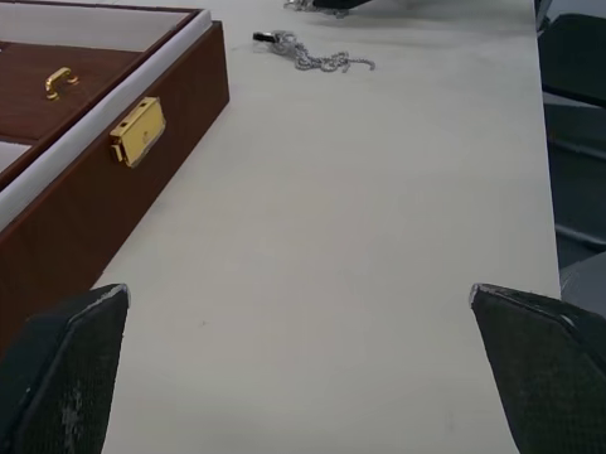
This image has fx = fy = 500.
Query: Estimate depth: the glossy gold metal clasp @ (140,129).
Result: approx. 21.3 cm
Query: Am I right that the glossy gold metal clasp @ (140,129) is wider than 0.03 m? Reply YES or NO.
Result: NO
